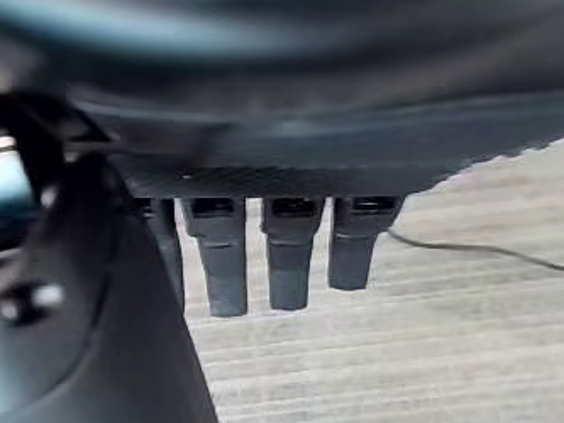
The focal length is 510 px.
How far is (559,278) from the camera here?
1.977 ft

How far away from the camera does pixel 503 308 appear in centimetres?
59.9

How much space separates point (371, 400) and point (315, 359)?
0.260 ft

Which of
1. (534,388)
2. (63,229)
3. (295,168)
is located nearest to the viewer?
(63,229)

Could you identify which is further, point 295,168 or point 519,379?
point 519,379

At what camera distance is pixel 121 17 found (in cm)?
4.9

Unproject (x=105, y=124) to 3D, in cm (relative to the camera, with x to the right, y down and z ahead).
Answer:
(-2.1, -1.0, 6.1)

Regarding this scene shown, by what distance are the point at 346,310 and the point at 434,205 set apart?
0.176 meters

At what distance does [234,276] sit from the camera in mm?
158

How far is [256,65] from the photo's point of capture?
0.055m

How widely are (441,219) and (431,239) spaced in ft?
0.099

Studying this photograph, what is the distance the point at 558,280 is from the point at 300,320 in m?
0.309

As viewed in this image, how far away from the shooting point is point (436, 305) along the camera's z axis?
24.05 inches

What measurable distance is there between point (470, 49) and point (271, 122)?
0.023m

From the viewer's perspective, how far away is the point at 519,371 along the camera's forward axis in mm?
575

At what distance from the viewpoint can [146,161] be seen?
0.240ft

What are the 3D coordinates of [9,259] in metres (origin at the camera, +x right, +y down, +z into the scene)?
(-0.026, 0.005, 0.048)

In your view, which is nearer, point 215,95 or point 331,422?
point 215,95

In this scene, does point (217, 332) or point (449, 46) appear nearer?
point (449, 46)

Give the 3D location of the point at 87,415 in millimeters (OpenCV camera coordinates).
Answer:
(-18, 19, 46)

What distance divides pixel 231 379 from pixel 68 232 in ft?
1.968

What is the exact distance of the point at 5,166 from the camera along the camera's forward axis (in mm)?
51

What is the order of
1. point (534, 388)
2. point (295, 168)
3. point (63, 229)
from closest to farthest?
point (63, 229) → point (295, 168) → point (534, 388)
